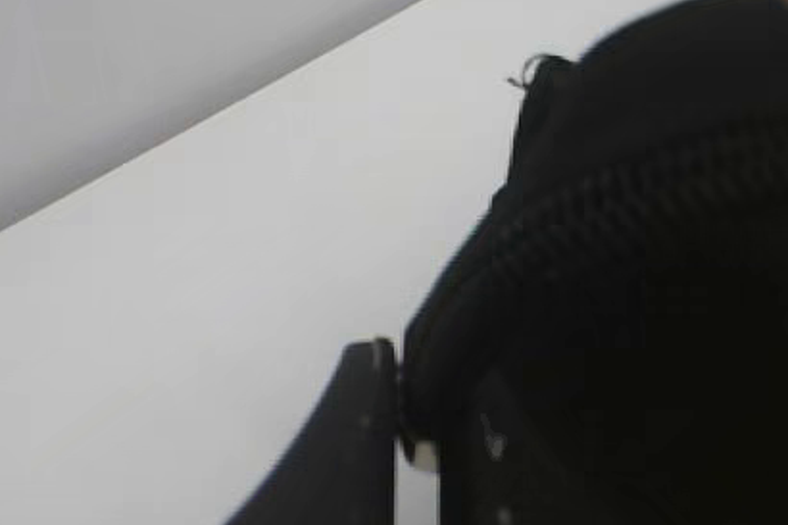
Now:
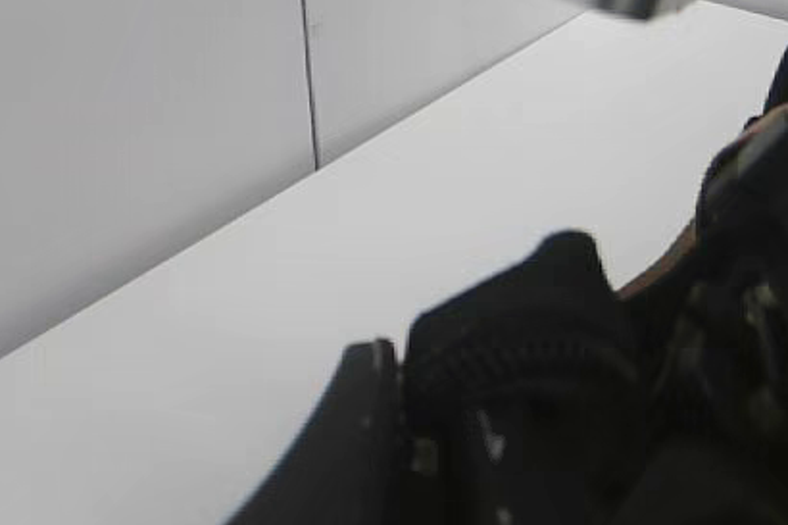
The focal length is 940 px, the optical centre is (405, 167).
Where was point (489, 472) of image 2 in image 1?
on the gripper
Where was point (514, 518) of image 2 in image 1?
on the gripper
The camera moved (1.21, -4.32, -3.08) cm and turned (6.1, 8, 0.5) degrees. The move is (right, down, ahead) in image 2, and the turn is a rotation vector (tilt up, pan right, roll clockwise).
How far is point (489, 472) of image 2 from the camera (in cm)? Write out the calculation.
Match in image 1: it moves with the camera, so can't triangulate
Estimated depth ≈ 8.7 cm
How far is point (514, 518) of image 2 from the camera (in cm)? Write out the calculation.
Match in image 1: it moves with the camera, so can't triangulate
Estimated depth ≈ 7.9 cm
